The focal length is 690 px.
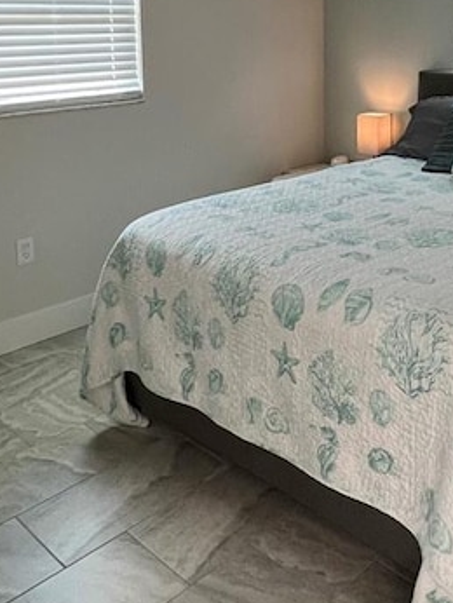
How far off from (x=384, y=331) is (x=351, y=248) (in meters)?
0.46

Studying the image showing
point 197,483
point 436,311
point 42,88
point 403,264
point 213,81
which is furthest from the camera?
point 213,81

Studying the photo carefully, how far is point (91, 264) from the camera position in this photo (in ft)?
12.0

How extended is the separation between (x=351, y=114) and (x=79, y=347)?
2208 mm

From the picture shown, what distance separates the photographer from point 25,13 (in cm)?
305

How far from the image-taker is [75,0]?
10.4 ft

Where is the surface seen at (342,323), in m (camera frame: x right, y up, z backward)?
(0.30, -0.04, -1.82)

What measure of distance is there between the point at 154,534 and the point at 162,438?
505mm

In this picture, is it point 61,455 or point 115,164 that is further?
point 115,164

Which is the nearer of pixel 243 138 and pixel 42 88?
pixel 42 88

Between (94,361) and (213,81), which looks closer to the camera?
(94,361)

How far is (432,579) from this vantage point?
173 cm

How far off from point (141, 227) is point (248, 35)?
193 cm

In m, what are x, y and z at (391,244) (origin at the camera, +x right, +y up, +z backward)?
(0.52, 0.18, -2.15)

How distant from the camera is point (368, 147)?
394 centimetres

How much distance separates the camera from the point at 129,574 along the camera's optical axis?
218 cm

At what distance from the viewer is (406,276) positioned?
6.22 feet

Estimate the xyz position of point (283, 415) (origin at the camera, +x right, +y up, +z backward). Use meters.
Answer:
(0.17, -0.30, -2.06)

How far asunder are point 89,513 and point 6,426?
68 cm

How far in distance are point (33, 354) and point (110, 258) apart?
3.60 ft

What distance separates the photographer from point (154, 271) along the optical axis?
93.6 inches

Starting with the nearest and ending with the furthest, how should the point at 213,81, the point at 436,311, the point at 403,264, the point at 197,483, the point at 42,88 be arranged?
the point at 436,311 < the point at 403,264 < the point at 197,483 < the point at 42,88 < the point at 213,81

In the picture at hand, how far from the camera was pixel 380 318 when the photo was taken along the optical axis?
1.75 metres
